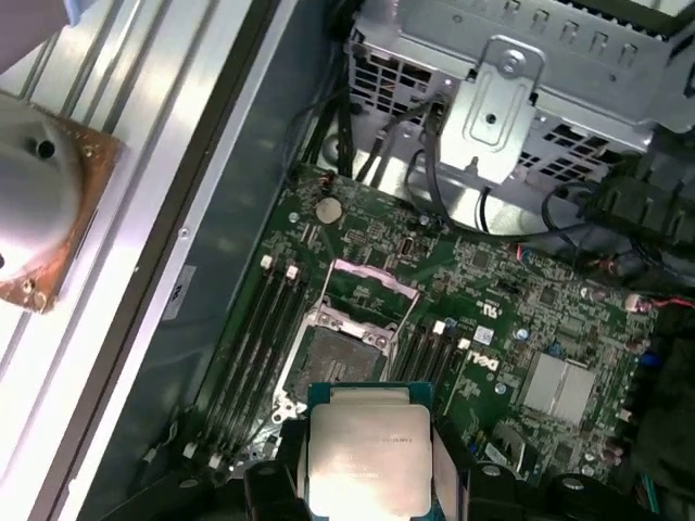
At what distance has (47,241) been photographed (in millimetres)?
332

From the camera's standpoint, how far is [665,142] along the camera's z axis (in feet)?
0.84

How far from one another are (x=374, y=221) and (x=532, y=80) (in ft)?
0.47

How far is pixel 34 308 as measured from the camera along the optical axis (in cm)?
34.4

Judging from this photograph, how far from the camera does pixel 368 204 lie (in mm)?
336

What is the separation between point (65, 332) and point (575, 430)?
41.0cm

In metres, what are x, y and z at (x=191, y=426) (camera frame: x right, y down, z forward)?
(-0.116, 0.121, 0.322)

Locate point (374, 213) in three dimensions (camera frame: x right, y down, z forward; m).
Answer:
(0.022, -0.040, 0.336)

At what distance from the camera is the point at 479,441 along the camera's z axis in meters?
0.31

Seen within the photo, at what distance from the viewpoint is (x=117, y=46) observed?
0.37 metres

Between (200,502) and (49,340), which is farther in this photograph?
(49,340)

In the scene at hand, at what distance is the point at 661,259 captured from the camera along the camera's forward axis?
10.86 inches

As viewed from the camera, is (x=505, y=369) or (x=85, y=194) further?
(x=85, y=194)

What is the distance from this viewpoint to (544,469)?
320 millimetres

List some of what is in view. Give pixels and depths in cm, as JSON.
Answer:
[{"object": "cpu", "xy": [368, 461], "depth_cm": 14.7}]

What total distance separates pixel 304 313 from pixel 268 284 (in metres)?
0.04

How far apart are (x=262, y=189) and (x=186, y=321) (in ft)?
0.33

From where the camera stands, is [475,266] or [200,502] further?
[475,266]
